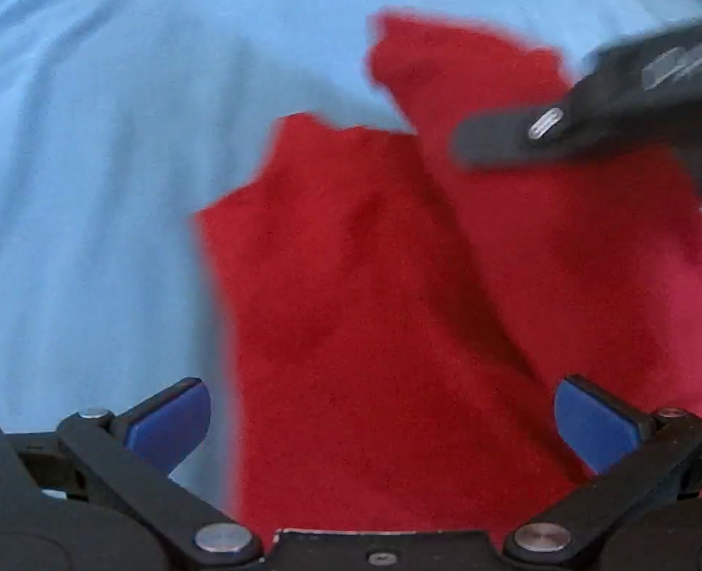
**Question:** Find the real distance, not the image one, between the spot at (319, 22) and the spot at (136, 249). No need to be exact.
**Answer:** approximately 230 millimetres

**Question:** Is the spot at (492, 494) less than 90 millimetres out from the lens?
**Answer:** no

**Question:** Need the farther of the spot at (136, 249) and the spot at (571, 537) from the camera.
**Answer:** the spot at (136, 249)

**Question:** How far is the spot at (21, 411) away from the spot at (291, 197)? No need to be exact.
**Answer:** approximately 166 millimetres

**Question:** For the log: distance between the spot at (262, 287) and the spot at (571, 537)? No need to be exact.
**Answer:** approximately 195 millimetres

